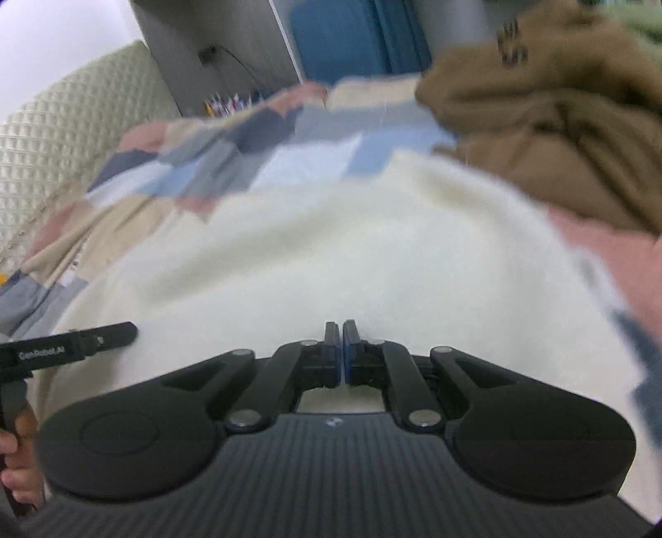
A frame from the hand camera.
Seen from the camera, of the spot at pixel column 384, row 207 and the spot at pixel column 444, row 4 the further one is the spot at pixel column 444, row 4.
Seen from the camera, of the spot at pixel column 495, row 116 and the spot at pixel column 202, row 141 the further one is the spot at pixel column 202, row 141.
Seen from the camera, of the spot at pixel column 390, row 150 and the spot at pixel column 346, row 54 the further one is the spot at pixel column 346, row 54.
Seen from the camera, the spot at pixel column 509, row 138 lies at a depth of 26.0 centimeters.
